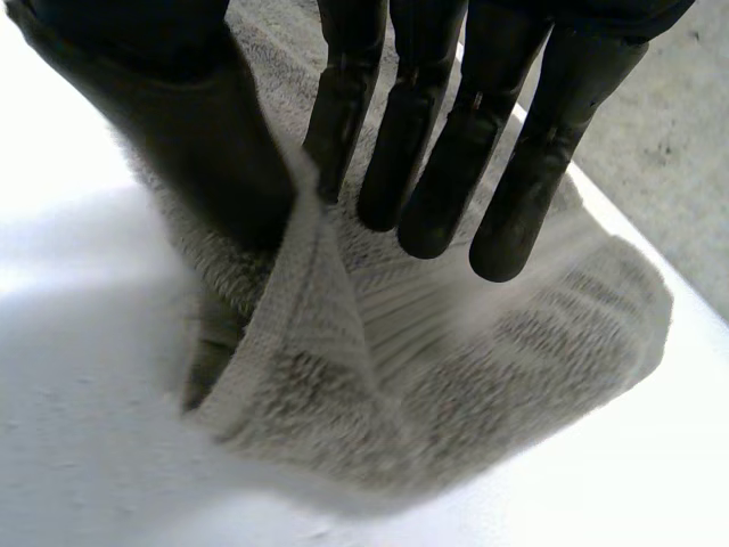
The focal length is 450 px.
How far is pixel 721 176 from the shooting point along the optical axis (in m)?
0.47

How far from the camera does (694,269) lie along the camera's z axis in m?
0.49

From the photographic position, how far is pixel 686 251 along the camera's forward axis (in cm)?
49.5

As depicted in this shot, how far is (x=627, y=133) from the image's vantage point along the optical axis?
51.6 cm

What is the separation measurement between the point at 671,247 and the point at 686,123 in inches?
5.32

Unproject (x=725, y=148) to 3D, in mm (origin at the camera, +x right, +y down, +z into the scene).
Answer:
(379, -126, 462)

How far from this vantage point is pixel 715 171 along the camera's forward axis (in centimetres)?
46.9

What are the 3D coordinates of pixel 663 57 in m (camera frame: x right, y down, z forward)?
(0.330, -0.231, 0.484)

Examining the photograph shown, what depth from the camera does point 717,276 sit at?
48.1 centimetres

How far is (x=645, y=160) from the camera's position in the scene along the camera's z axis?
0.51 metres

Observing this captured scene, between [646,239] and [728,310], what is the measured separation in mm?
109

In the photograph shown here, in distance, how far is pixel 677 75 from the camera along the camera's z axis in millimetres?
479

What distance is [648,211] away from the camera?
0.51 m

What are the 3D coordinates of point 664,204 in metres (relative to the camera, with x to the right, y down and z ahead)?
(0.343, -0.074, 0.502)
